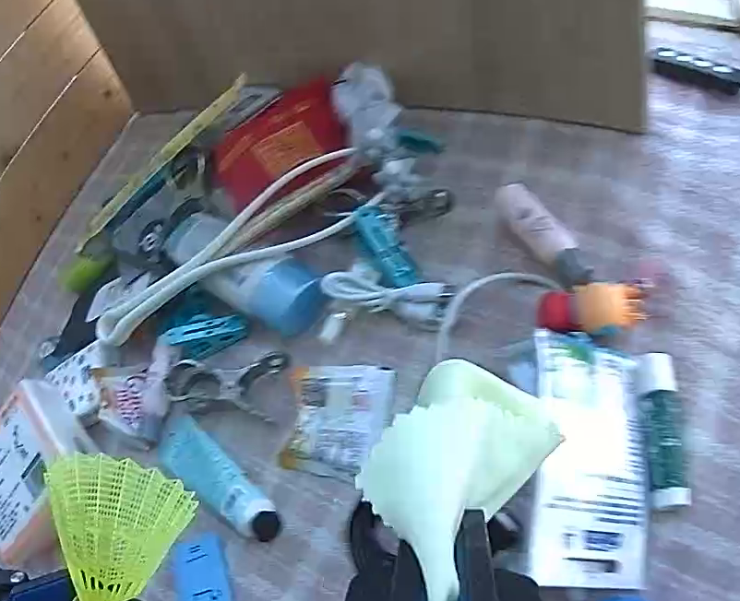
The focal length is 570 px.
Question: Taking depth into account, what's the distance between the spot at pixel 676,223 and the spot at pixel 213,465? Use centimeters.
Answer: Roughly 28.1 cm in a straight line.

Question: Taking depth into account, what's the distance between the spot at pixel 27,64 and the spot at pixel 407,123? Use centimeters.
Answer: Roughly 45.5 cm in a straight line.

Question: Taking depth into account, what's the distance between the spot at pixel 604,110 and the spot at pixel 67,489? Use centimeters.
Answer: Roughly 33.1 cm in a straight line.

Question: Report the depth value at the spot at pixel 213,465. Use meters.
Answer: 0.296 m, roughly.

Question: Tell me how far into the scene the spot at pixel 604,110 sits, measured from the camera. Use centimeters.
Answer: I'd say 30.5 cm.

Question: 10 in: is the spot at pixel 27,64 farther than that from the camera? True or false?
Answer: true

